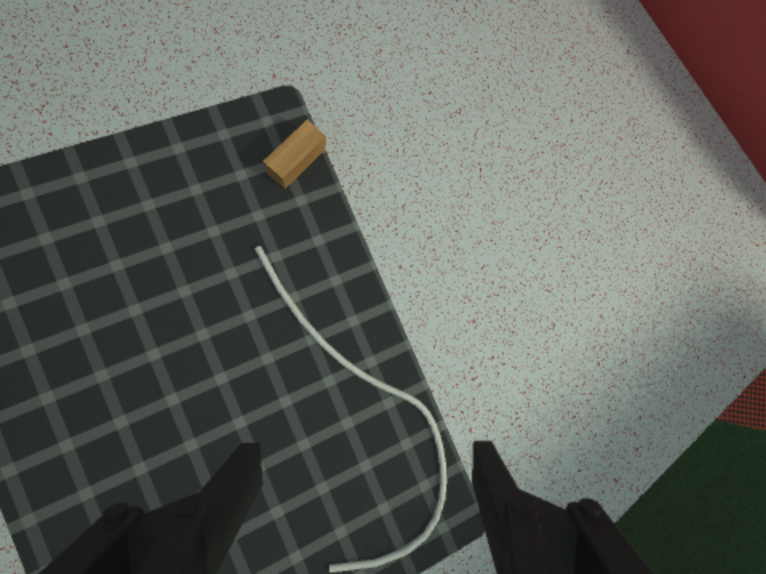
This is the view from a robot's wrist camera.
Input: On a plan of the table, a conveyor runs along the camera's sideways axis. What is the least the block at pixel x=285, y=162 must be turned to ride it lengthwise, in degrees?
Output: 49
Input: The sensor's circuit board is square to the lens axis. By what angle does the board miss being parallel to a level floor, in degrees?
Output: 11
